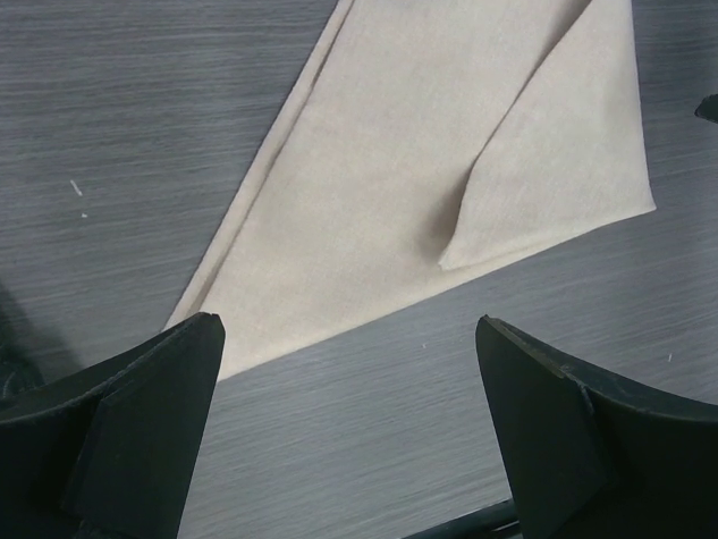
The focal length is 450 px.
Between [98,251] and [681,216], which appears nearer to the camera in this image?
[98,251]

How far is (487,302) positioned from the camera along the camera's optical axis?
38.4 cm

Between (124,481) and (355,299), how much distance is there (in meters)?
0.265

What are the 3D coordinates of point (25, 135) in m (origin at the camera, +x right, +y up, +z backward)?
(-0.203, 0.081, -0.268)

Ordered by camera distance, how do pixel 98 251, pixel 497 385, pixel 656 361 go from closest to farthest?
pixel 497 385
pixel 98 251
pixel 656 361

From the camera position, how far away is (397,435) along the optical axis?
0.377m

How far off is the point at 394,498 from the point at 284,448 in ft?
0.374

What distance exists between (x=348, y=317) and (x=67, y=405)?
27.8 centimetres

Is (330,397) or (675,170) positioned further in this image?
(675,170)

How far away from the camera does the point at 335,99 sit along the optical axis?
12.51 inches

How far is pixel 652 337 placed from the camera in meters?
0.449

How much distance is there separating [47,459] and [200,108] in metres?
0.273

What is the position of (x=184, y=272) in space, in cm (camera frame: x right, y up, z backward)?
(-12.1, -0.2, -30.7)

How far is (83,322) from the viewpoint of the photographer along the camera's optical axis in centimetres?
29.3

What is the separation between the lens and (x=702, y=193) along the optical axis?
1.442 ft

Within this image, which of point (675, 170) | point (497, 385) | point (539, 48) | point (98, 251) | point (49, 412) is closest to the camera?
point (49, 412)

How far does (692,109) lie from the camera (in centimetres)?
42.0

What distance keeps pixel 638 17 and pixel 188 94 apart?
1.257 feet

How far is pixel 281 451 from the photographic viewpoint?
1.144 feet

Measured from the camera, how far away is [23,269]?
0.912 ft

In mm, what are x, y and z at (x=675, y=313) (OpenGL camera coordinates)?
(326, -46, -454)

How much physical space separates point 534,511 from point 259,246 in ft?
0.828

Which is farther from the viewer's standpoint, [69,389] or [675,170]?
[675,170]
